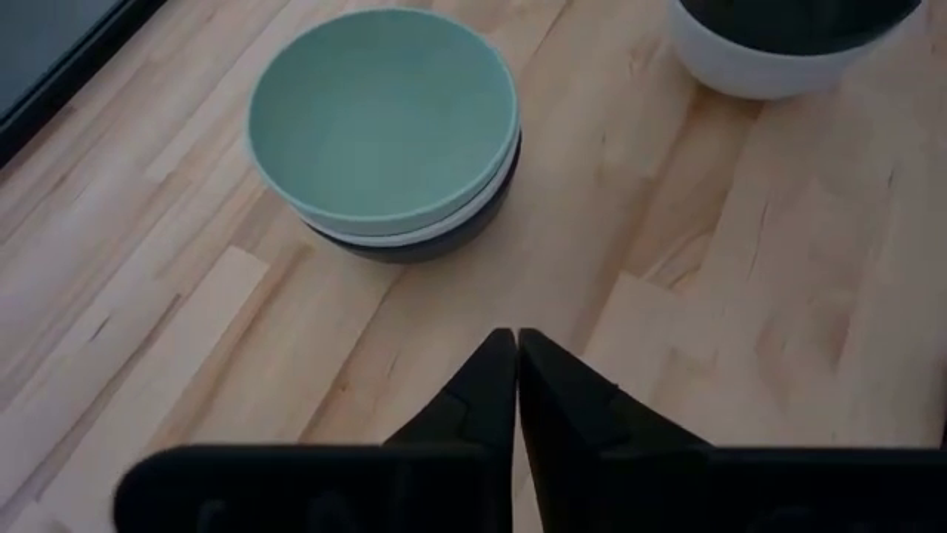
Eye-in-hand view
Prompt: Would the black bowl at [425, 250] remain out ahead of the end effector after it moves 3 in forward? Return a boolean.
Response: true

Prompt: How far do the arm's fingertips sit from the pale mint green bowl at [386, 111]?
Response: About 252 mm from the pale mint green bowl at [386, 111].

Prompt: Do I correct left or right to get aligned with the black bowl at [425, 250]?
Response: Left, I think.

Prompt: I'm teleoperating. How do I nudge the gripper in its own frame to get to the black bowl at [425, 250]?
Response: Measured from the fingertips in the gripper's own frame, the black bowl at [425, 250] lies 41 mm to the left, 29 mm down and 170 mm forward.

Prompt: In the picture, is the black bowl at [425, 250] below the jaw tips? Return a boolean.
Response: False.

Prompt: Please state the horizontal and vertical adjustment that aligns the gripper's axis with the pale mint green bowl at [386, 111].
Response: To line the gripper up with the pale mint green bowl at [386, 111] in its own frame, it should move 71 mm to the left and 46 mm up.

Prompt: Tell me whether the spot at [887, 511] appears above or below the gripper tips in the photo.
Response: In the photo, the spot at [887, 511] is below the gripper tips.

